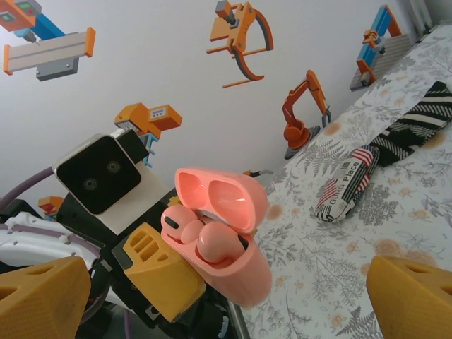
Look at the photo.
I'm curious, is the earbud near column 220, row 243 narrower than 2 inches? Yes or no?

yes

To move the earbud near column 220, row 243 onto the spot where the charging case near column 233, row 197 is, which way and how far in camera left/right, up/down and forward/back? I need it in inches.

right: 0.2 inches, up: 0.6 inches, forward: 0.3 inches

